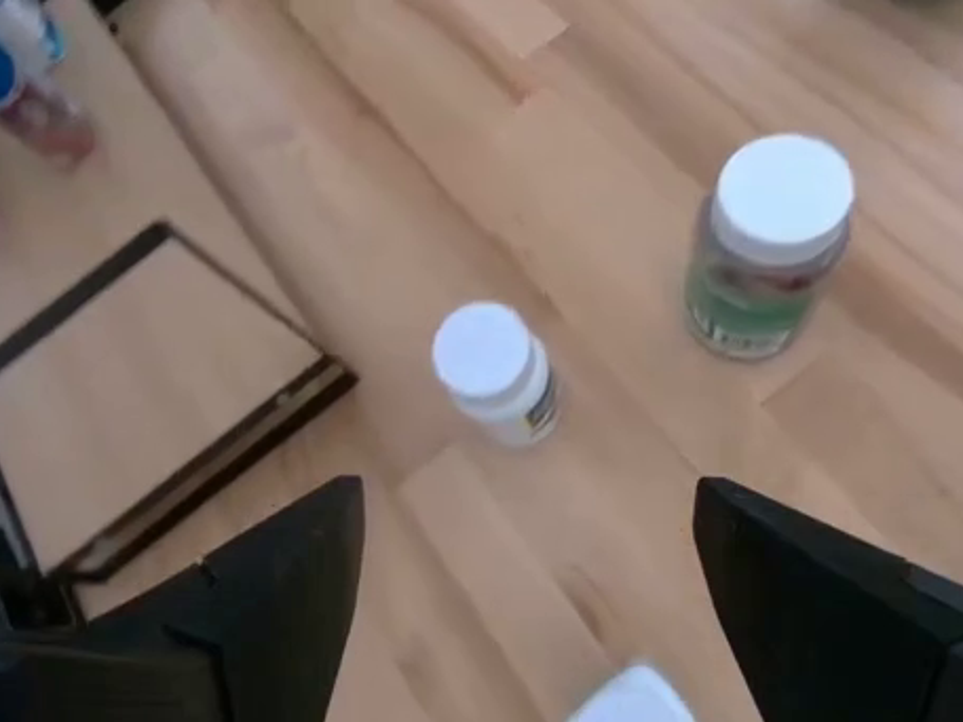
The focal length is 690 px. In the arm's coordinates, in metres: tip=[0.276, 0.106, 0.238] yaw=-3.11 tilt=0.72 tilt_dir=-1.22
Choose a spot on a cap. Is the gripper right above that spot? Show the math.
Cap: at (784, 182)
Spot straight below the gripper: (627, 579)
Gap right in the picture ≈ 0.076 m
Gap up in the picture ≈ 0.143 m
Picture right, in the arm's axes = (cos(yaw), sin(yaw)) = (cos(-3.11), sin(-3.11)) = (-1.000, -0.032)
Picture up, in the arm's axes = (-sin(yaw), cos(yaw)) = (0.032, -1.000)
Move = gap right × picture right + gap up × picture up = 0.076 × (-1.000, -0.032) + 0.143 × (0.032, -1.000) = (-0.071, -0.145) m
Target = tip + move = (0.276, 0.106) + (-0.071, -0.145) = (0.205, -0.039) m
Length of the move = √((-0.071)² + (-0.145)²) = 0.161 m
Lined up (within 0.02 m)? 0.161 ≥ 0.02, so no
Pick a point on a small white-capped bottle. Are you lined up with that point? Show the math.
Small white-capped bottle: at (493, 370)
Spot straight below the gripper: (627, 579)
Gap right in the picture ≈ -0.045 m
Gap up in the picture ≈ 0.082 m
Picture right, in the arm's axes = (cos(yaw), sin(yaw)) = (cos(-3.11), sin(-3.11)) = (-1.000, -0.032)
Picture up, in the arm's axes = (-sin(yaw), cos(yaw)) = (0.032, -1.000)
Move = gap right × picture right + gap up × picture up = -0.045 × (-1.000, -0.032) + 0.082 × (0.032, -1.000) = (0.048, -0.081) m
Target = tip + move = (0.276, 0.106) + (0.048, -0.081) = (0.324, 0.025) m
Length of the move = √(0.048² + (-0.081)²) = 0.094 m
Lined up (within 0.02 m)? 0.094 ≥ 0.02, so no
